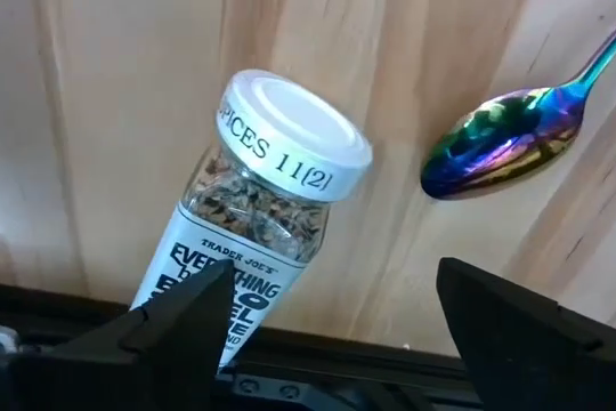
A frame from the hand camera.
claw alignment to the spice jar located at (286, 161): 1.4 centimetres left, 3.5 centimetres up.
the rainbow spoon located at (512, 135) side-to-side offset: 5.7 centimetres right.
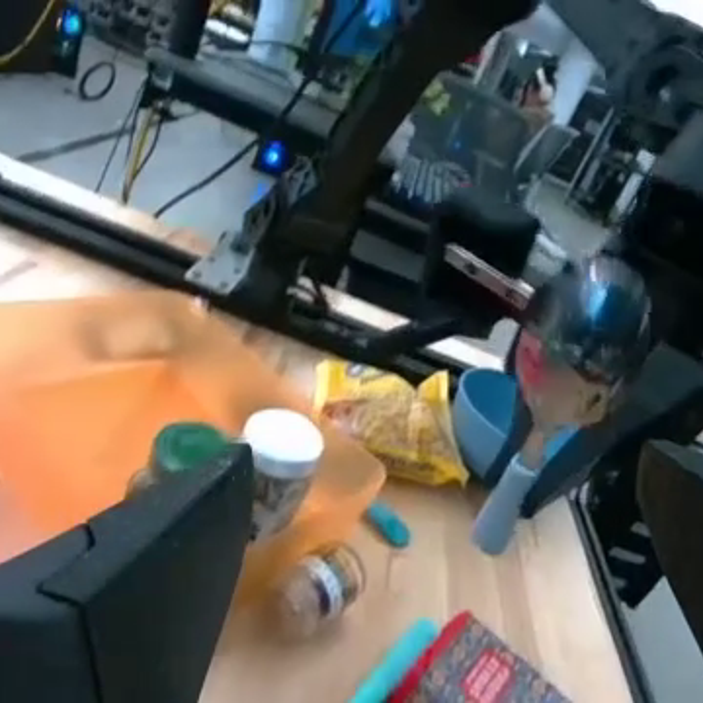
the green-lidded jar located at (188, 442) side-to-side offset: 11.2 centimetres left.
